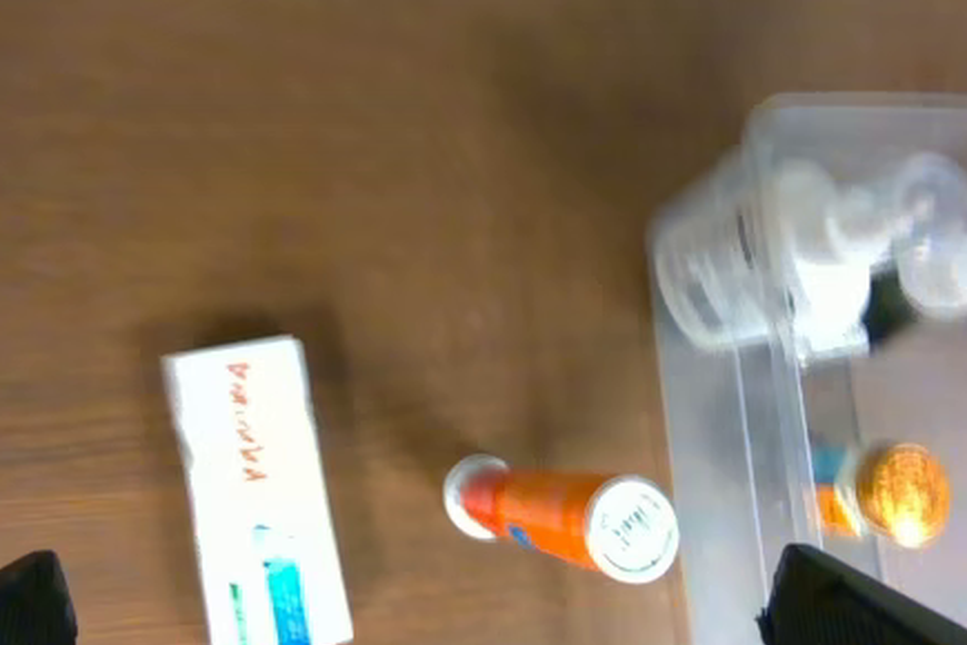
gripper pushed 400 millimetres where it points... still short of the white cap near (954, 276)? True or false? false
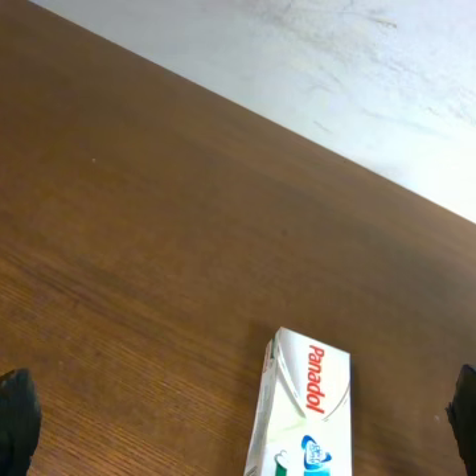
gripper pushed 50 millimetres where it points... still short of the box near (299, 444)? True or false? true
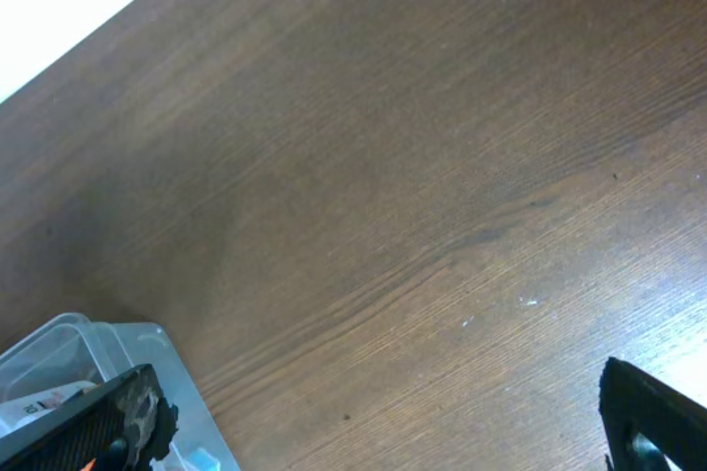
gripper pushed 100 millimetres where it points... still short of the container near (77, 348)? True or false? true
